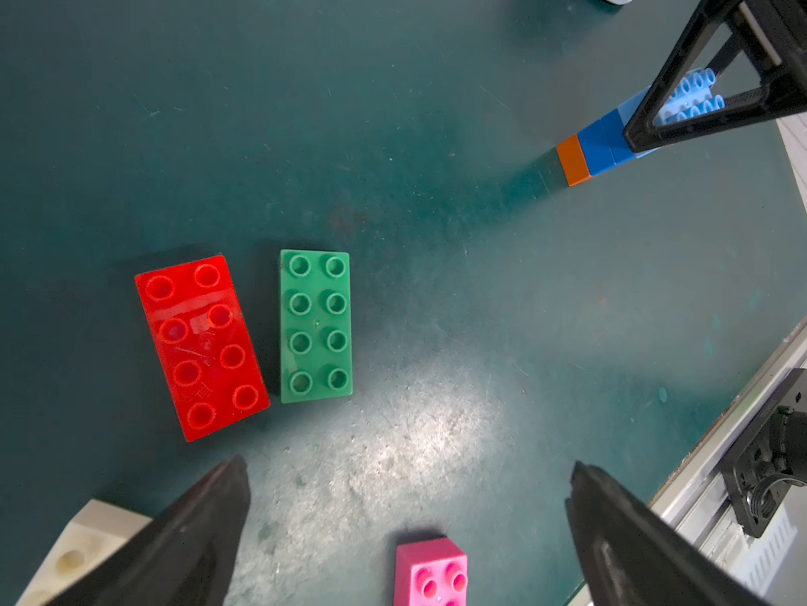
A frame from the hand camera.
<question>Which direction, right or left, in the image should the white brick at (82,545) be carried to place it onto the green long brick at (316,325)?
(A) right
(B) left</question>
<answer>A</answer>
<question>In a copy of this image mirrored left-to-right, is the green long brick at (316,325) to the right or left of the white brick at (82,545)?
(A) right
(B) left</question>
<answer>B</answer>
